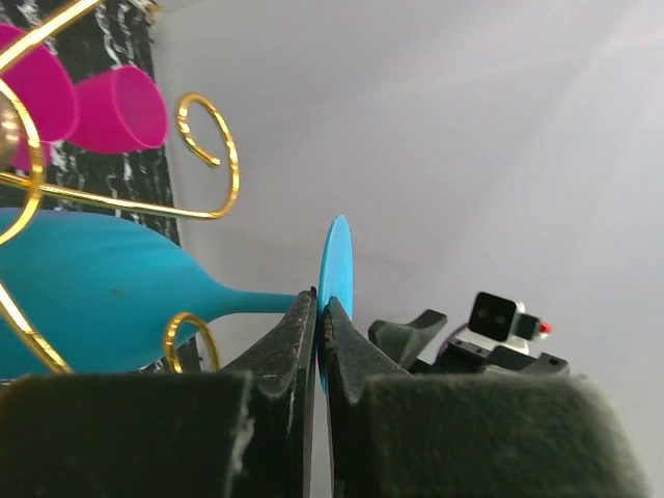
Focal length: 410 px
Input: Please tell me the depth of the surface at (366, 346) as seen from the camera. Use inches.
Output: approximately 3.7 in
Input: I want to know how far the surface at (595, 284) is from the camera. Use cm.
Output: approximately 59.9 cm
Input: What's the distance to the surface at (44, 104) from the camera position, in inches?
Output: approximately 13.0 in
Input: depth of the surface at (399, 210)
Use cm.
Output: approximately 67.0 cm
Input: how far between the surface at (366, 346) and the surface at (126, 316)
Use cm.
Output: approximately 10.8 cm
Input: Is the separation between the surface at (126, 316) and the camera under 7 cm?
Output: no
